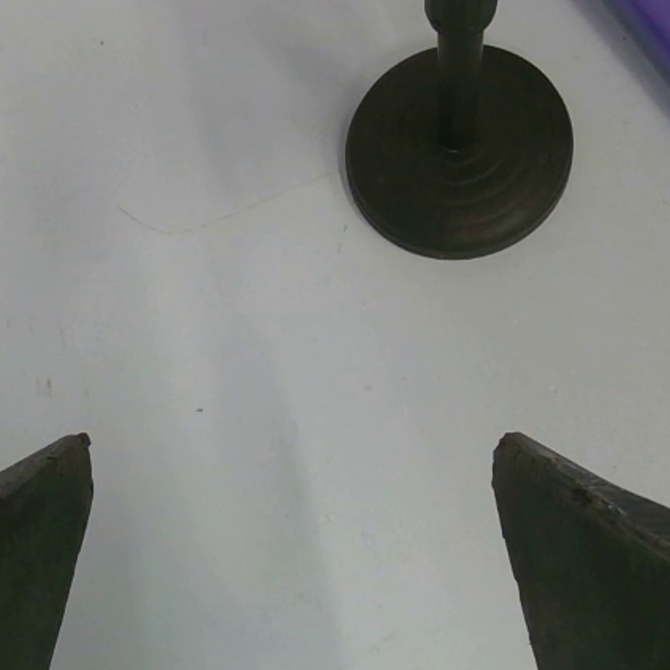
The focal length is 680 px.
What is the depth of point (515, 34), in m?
0.346
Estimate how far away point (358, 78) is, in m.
0.360
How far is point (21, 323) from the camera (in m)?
0.376
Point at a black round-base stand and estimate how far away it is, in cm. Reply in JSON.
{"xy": [460, 141], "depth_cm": 31.5}
